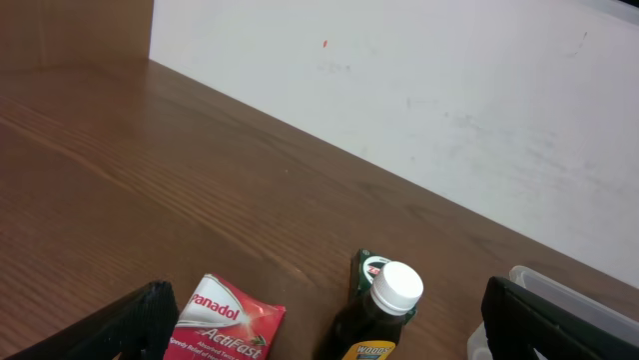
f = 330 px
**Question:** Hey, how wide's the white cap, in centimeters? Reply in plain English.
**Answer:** Somewhere near 3 centimetres.

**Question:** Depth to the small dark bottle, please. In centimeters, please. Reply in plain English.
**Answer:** Depth: 22 centimetres.

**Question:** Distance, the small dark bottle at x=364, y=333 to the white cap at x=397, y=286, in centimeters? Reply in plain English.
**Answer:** It comes to 4 centimetres.

